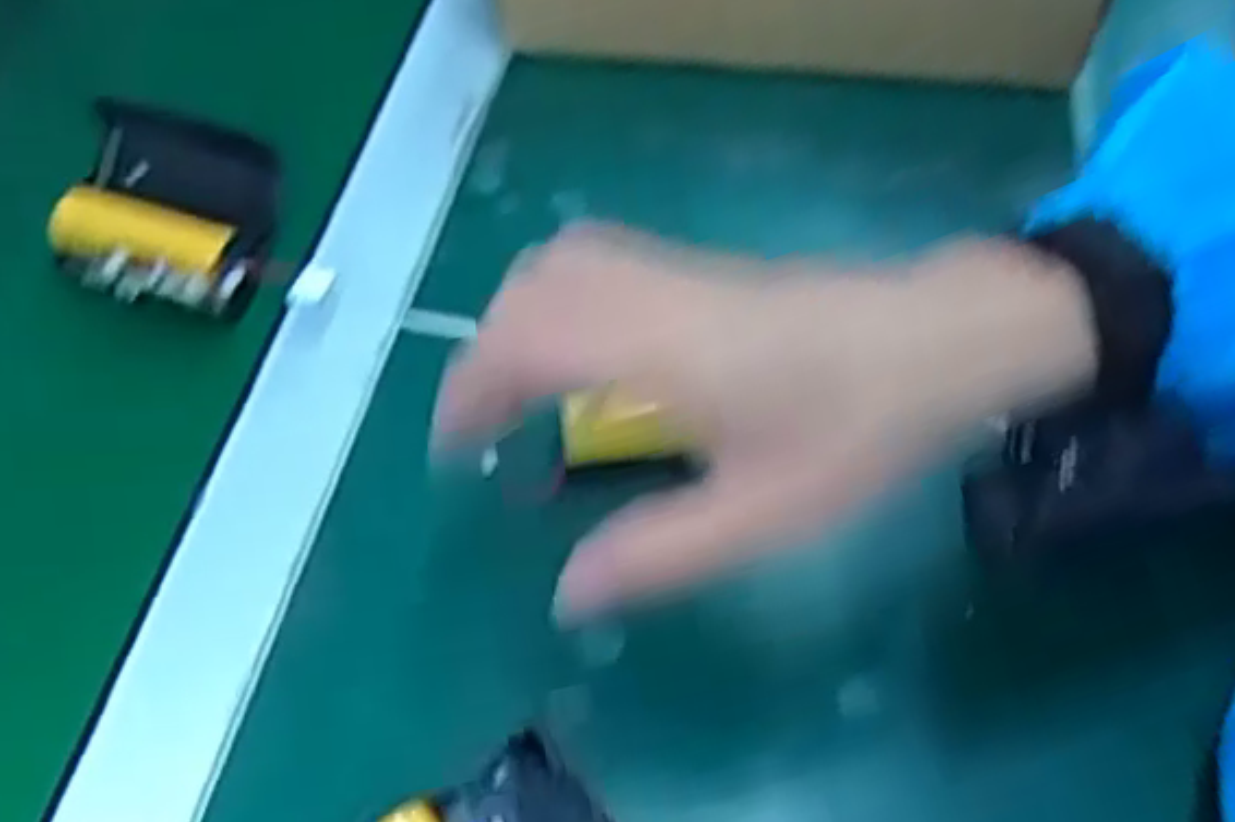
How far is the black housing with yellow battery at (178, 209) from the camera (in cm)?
50.5
